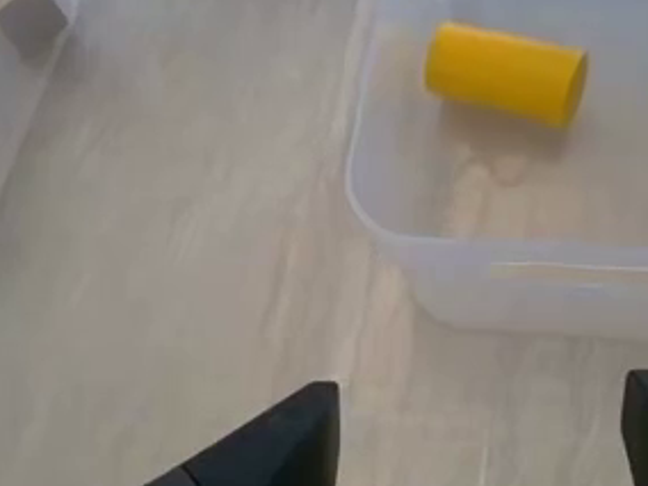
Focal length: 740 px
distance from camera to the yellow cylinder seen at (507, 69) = 28.9 cm
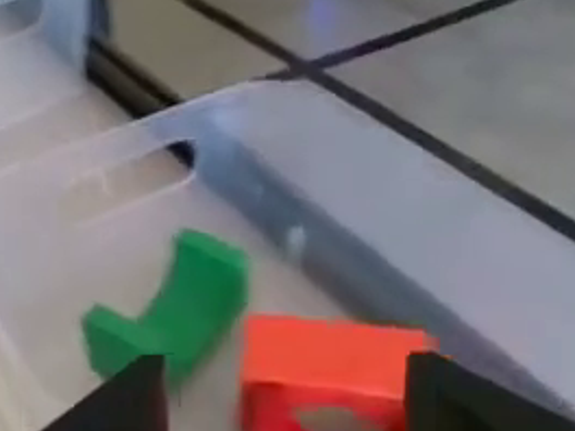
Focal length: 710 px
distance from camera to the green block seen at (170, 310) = 25.5 cm
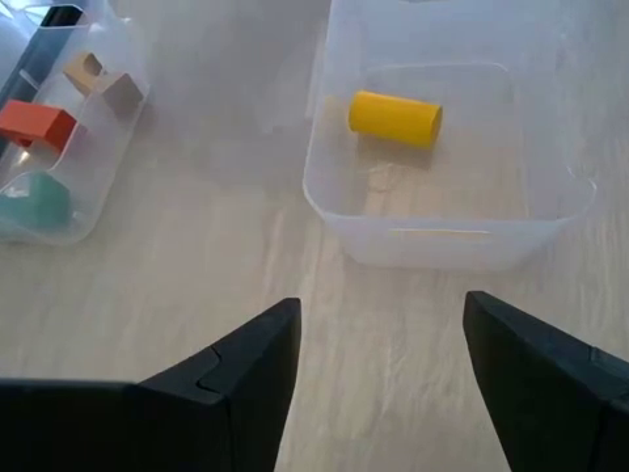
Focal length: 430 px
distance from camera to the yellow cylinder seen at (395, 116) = 29.0 cm
